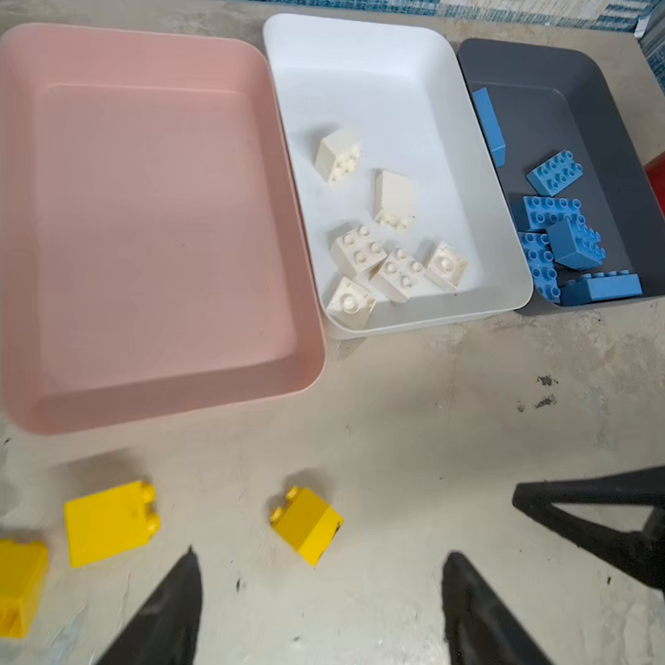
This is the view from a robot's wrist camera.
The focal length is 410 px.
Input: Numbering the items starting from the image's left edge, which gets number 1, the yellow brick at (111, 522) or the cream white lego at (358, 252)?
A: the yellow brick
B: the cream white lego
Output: A: the yellow brick
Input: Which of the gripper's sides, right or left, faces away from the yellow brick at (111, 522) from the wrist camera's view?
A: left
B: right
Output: B: right
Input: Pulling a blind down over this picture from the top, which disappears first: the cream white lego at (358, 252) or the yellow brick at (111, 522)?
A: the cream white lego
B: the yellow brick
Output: A: the cream white lego
